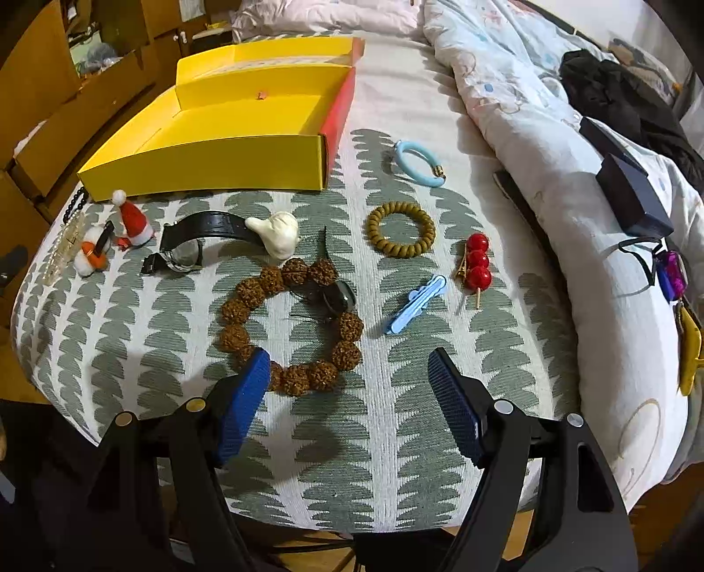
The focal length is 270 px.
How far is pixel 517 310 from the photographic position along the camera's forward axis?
0.640 ft

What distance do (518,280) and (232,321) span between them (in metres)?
0.238

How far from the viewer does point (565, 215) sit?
0.591 feet

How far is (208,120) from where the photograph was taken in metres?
0.323

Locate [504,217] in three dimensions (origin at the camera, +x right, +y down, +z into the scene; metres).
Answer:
(0.170, -0.071, 0.254)

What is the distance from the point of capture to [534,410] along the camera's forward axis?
0.151 m

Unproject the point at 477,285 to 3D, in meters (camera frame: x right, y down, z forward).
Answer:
(0.097, 0.002, 0.187)

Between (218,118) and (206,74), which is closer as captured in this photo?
(218,118)

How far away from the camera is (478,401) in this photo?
77 millimetres

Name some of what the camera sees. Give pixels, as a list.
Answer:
- brown knobbly seed-bead bracelet (291, 326)

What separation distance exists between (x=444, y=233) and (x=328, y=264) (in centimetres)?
11.2

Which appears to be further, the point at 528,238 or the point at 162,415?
the point at 528,238

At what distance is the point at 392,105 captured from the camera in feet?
1.117

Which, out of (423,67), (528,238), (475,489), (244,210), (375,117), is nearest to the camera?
(475,489)

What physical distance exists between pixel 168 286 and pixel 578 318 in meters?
0.352

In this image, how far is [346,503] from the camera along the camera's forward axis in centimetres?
14.0

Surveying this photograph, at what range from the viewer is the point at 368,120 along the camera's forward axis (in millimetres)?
309

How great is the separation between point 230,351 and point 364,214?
15.2 centimetres
